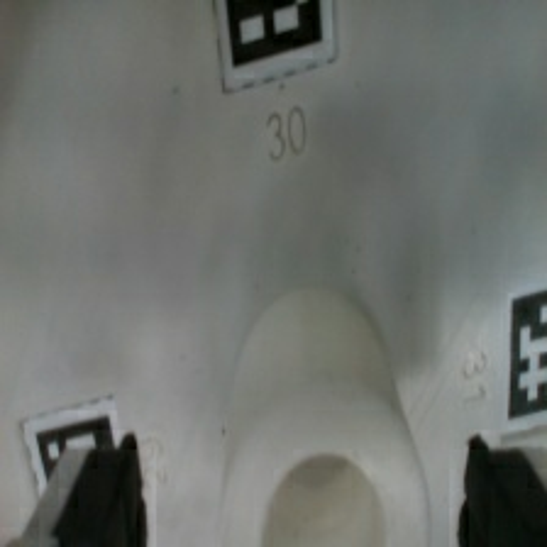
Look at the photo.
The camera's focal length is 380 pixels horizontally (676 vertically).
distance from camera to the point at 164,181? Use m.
0.09m
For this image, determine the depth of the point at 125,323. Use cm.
10cm
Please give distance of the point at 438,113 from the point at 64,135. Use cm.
9cm
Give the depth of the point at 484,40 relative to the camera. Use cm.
9cm
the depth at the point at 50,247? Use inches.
4in
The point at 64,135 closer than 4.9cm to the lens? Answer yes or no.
no
